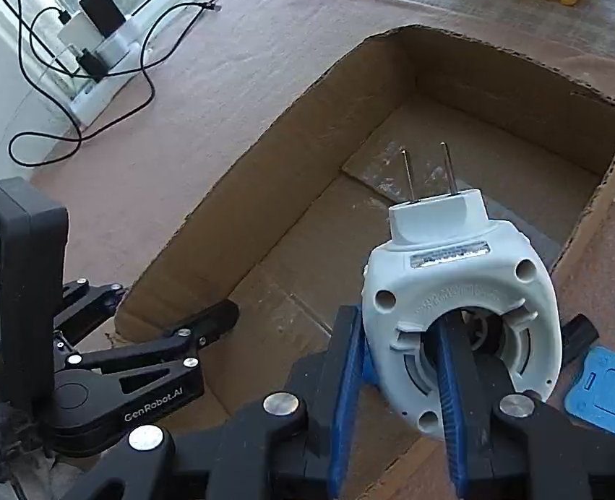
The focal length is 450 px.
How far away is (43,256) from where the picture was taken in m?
0.15

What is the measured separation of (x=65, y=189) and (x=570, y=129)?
50.6 cm

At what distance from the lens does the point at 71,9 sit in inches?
18.12

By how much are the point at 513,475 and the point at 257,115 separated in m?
0.35

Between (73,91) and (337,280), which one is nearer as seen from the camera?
(337,280)

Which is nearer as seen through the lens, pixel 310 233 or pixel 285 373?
pixel 285 373

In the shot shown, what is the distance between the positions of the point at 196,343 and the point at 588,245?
217mm

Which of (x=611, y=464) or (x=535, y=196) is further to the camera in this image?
(x=535, y=196)

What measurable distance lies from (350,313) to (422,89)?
8.72 inches

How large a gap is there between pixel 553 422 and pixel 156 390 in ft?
0.55

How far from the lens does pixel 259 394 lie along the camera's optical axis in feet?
0.82

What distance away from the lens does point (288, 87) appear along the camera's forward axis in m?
0.36

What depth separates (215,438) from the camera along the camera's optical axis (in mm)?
80

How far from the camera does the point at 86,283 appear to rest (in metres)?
0.27

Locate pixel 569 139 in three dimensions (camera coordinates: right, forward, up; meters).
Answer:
(0.141, 0.207, 0.059)

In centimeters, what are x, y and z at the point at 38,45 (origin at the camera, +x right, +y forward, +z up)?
(-36.4, 46.0, 24.3)

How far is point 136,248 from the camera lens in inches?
14.25

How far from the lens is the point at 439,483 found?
0.19 metres

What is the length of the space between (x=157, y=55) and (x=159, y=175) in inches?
8.71

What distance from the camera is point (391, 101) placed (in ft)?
0.95

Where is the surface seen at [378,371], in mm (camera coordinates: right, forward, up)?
(17, 111, -31)

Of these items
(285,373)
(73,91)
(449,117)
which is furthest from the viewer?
(73,91)

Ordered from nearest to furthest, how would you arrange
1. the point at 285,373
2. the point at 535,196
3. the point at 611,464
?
the point at 611,464 < the point at 535,196 < the point at 285,373
